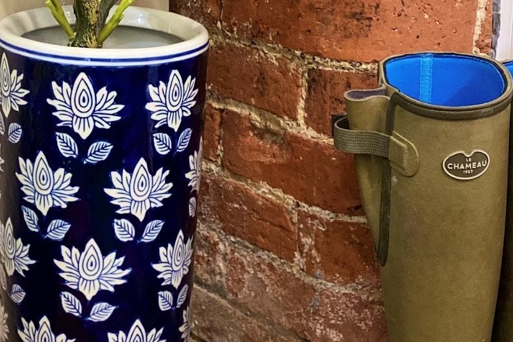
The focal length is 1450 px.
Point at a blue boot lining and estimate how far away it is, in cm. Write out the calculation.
Pixel: (446, 78)
Endpoints: (385, 72), (506, 85)
Apparent size = sqrt((506 - 385)^2 + (85 - 72)^2) = 122 px
Actual size ≈ 10.0 cm
Depth = focal length * actual size / apparent size = 1450 * 10.0 / 122 = 118.9 cm
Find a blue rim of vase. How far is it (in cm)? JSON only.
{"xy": [104, 55], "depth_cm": 117.6}
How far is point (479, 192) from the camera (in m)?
1.11
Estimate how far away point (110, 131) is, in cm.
119.4
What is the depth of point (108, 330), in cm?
126.4
